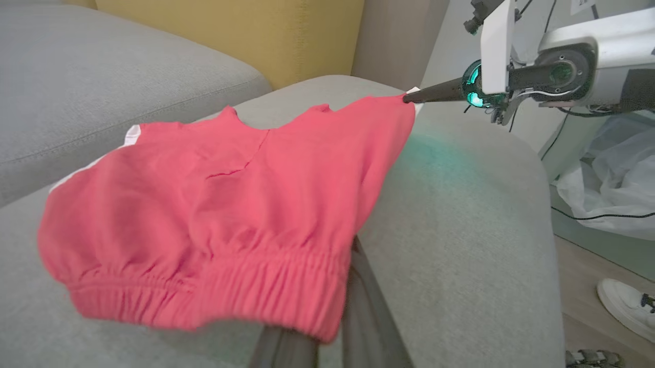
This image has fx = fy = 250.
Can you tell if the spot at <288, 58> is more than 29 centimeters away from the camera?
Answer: yes
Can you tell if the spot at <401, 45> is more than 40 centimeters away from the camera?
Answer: yes
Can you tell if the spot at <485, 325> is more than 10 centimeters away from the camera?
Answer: yes
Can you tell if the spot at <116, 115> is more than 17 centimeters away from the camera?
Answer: yes
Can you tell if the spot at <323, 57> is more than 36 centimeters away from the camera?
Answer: yes
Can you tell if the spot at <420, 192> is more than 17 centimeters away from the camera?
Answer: yes
